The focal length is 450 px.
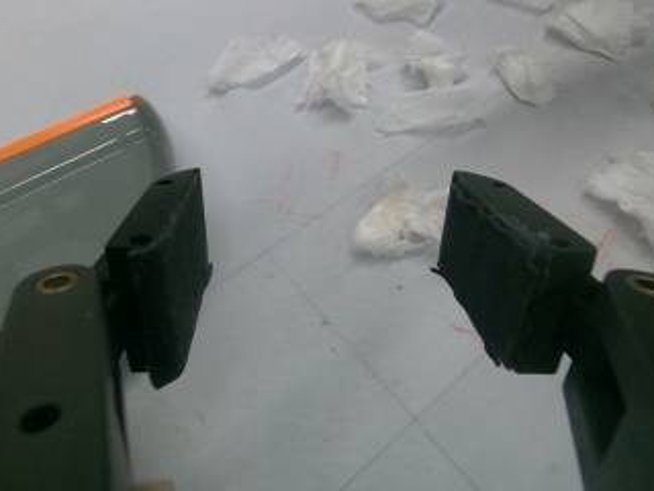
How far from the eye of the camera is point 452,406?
16.7 centimetres

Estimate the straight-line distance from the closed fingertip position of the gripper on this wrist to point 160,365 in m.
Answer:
0.047

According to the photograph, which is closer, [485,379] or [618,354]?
[618,354]

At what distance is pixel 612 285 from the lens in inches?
2.99

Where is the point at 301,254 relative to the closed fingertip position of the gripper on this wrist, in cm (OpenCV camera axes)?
(-0.9, 0.9, 9.2)

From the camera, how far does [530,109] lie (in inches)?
9.85

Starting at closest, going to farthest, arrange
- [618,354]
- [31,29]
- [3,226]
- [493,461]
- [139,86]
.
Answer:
1. [618,354]
2. [493,461]
3. [3,226]
4. [139,86]
5. [31,29]

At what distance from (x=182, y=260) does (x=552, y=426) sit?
0.482ft

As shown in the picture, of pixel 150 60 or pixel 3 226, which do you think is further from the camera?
pixel 150 60

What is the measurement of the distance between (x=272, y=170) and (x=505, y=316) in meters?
0.159

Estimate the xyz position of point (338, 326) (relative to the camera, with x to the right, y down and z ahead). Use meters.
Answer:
(0.004, 0.033, 0.183)

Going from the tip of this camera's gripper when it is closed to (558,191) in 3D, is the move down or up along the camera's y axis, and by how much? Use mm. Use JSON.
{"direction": "up", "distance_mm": 22}

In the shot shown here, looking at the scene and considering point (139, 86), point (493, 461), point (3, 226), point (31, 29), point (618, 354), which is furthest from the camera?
point (31, 29)

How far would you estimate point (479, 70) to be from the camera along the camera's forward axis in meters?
0.266

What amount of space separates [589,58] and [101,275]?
300 mm

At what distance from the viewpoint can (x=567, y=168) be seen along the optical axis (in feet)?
0.747

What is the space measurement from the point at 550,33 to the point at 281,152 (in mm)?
191

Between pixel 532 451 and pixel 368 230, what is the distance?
0.103 meters

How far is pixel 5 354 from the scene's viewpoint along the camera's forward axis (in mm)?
58

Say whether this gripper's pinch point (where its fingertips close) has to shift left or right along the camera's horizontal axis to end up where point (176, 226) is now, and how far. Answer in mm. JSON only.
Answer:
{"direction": "left", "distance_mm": 27}

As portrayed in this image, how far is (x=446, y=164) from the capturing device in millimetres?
229

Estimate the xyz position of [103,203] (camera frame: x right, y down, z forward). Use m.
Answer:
(-0.110, -0.021, 0.211)

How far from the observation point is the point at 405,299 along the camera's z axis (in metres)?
0.189

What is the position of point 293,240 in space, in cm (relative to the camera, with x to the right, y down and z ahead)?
(-1.6, -0.2, 20.4)

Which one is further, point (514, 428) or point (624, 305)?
point (514, 428)

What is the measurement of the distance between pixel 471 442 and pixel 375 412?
1.37 inches

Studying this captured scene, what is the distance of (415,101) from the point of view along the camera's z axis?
247mm
